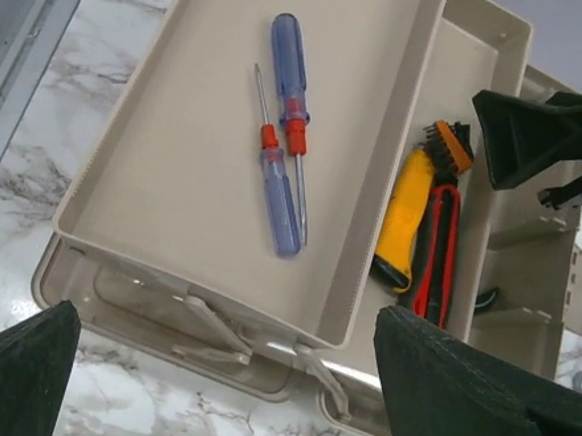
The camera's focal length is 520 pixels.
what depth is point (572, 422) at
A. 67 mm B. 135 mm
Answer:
A
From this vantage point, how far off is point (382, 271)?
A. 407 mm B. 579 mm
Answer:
A
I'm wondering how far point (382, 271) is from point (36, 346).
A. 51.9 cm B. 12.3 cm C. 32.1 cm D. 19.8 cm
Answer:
C
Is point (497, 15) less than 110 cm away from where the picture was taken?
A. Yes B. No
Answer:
A
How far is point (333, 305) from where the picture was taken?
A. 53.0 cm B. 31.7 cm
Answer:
B
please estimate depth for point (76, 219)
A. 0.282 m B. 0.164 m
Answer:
A
